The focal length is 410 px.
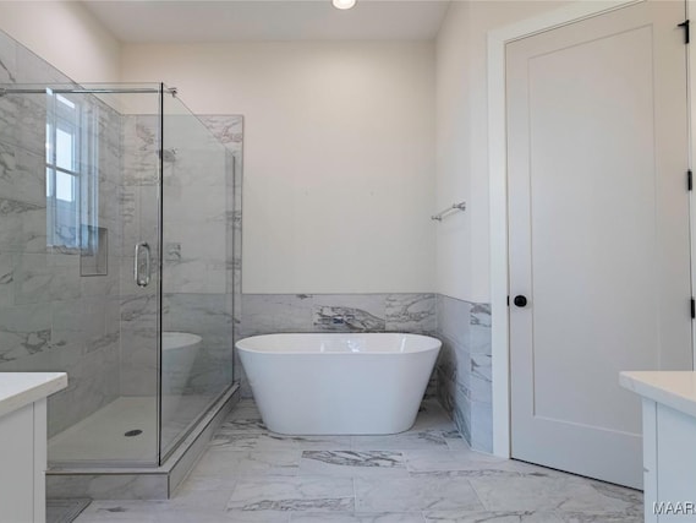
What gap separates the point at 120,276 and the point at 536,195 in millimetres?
2566

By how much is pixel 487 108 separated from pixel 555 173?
0.49 metres

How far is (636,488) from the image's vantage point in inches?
73.3

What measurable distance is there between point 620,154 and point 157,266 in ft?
7.76

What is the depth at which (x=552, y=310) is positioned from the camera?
2038 mm

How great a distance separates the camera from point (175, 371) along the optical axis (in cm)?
221

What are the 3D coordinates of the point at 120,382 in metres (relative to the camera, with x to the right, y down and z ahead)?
(-1.50, 0.80, 2.65)

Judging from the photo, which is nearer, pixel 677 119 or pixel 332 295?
pixel 677 119

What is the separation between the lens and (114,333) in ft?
8.87

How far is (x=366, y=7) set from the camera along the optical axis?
2.72m

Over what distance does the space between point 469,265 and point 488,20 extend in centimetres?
132

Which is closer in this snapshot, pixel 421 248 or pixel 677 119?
pixel 677 119

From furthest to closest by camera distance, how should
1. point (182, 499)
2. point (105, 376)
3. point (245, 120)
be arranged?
point (245, 120)
point (105, 376)
point (182, 499)

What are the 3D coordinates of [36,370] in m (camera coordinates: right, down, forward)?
(-1.64, 0.57, 2.10)

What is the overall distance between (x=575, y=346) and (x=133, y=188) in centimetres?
270

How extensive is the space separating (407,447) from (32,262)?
7.48 ft

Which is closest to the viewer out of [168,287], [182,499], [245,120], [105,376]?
[182,499]

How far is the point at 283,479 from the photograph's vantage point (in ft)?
6.35

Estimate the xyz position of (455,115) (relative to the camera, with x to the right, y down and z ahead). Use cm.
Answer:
(68, -92, 257)

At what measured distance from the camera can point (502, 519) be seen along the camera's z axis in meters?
1.64

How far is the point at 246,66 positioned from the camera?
313 centimetres

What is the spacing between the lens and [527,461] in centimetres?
211

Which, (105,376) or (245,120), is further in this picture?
(245,120)
